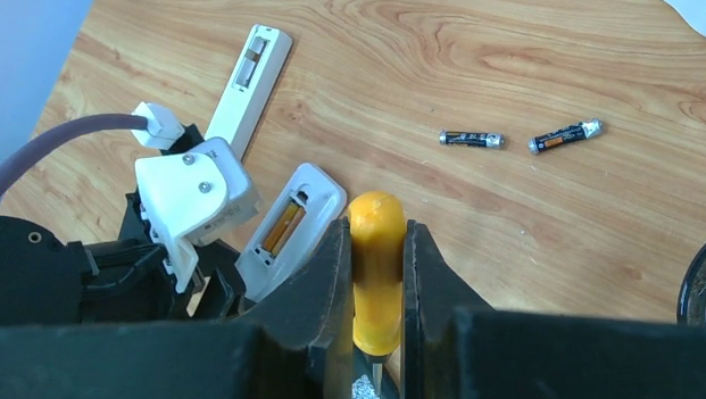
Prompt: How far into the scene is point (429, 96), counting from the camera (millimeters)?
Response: ~347 mm.

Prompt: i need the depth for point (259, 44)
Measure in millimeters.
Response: ~434 mm.

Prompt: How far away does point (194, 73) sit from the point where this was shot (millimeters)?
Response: ~495 mm.

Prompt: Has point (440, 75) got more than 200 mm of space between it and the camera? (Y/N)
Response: Y.

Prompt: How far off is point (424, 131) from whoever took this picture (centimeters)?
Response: ~34.4 cm.

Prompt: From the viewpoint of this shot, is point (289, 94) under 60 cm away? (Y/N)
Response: Y.

